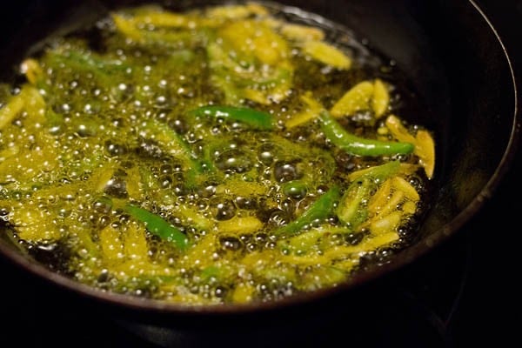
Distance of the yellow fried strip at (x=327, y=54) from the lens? approx. 497 millimetres
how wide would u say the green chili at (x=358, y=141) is approx. 8 millimetres
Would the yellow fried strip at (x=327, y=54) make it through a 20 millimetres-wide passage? yep
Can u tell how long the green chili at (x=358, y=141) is approx. 41 millimetres
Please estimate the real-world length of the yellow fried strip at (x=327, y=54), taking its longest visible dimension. approx. 26 millimetres
